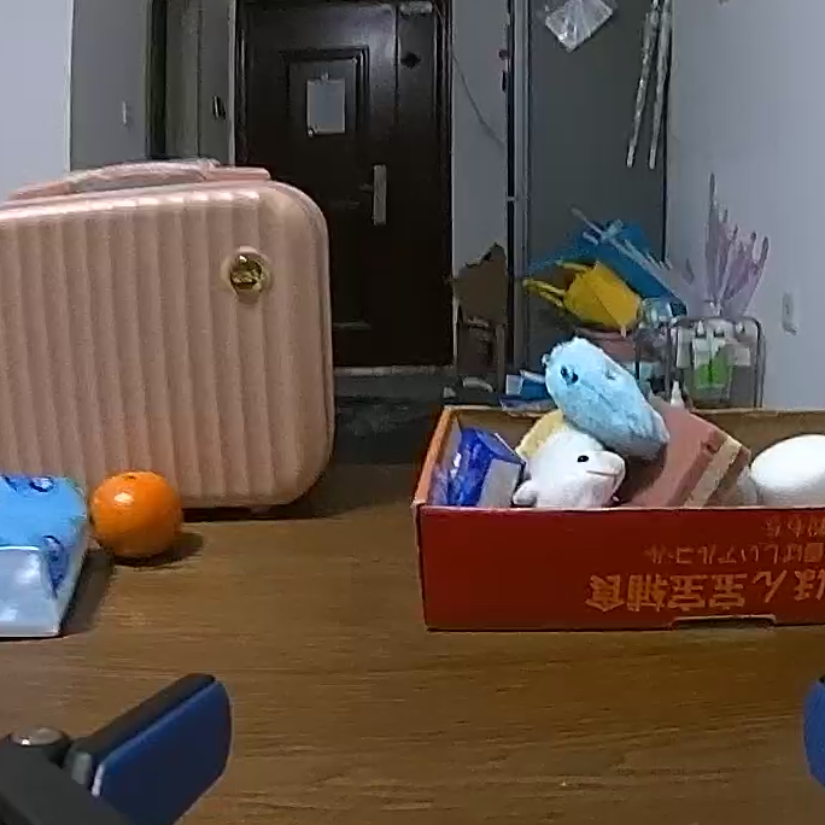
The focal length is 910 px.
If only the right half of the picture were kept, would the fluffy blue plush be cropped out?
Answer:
no
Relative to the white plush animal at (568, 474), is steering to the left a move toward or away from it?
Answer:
away from
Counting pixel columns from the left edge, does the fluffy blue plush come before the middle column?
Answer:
no
